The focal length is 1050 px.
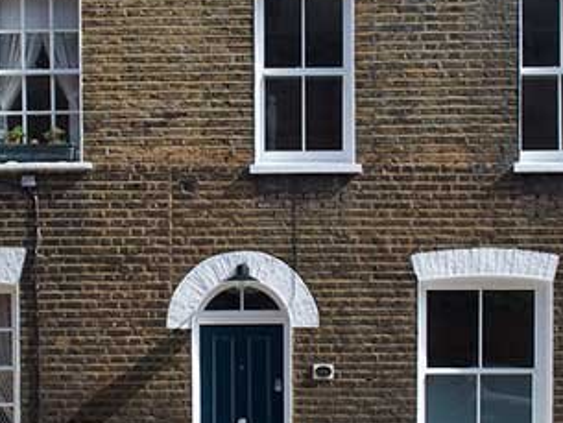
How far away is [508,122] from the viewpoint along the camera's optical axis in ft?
34.1

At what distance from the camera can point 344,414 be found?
33.7 ft

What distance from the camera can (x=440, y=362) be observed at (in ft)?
34.6

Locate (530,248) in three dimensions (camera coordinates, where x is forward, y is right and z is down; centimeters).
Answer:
(1034, 241, 36)

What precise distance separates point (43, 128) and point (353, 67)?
10.3 feet

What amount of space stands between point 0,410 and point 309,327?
10.6ft

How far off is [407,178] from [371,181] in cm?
34

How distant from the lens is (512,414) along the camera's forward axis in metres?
10.5

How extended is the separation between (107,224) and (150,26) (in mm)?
1983

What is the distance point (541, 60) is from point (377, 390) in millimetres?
3639

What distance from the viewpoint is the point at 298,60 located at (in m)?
10.5

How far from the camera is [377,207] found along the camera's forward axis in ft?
33.8

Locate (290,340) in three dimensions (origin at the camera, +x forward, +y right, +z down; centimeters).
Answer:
(1030, 9, 126)

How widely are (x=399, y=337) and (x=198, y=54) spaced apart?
3.39 meters

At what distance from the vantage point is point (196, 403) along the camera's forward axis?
10.3m

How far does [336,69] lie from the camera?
10.5 metres

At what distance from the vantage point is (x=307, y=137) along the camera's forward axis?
415 inches

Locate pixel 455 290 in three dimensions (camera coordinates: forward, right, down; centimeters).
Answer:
(1049, 171, 79)
